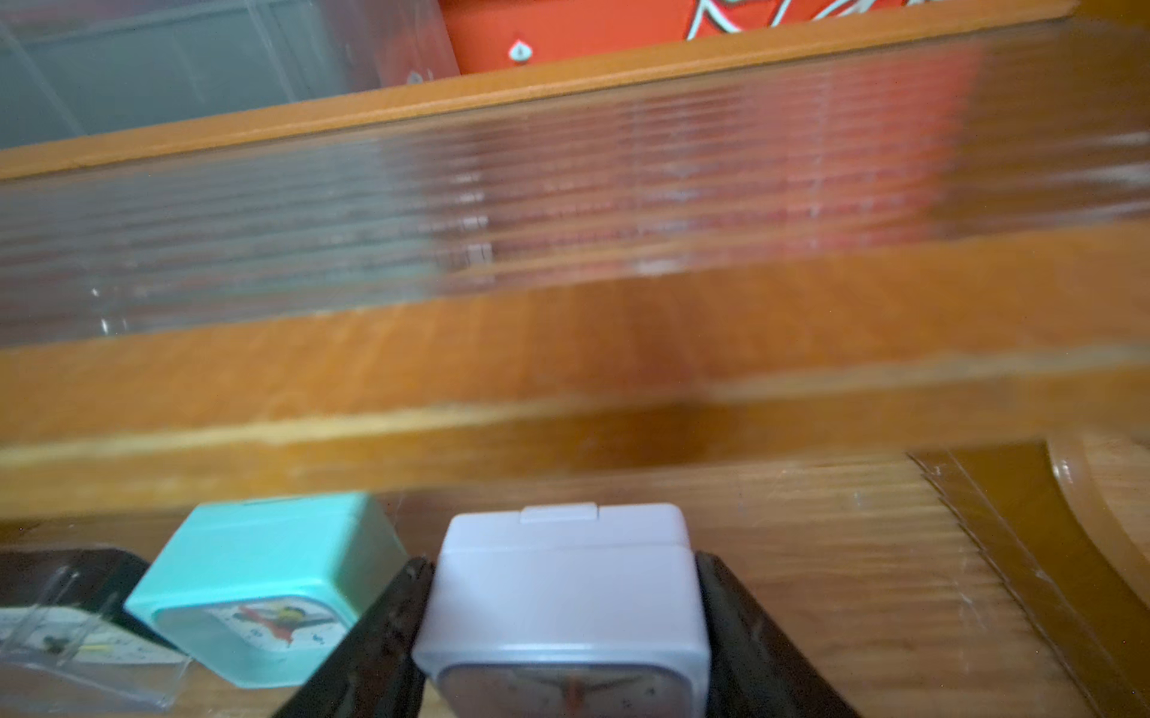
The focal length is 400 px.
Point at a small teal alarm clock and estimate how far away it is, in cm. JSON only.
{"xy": [261, 581], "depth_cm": 11.2}
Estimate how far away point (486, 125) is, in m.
0.12
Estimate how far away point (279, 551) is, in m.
0.12
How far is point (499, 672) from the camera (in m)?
0.07
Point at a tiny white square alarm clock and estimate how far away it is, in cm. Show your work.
Position in the image: (565, 626)
Edge pixels: (426, 610), (703, 610)
Size in the image = 703 - 426 = 277 px
Real size ≈ 5.3 cm
Depth = focal length * real size / size in the image = 400 * 5.3 / 277 = 7.7 cm
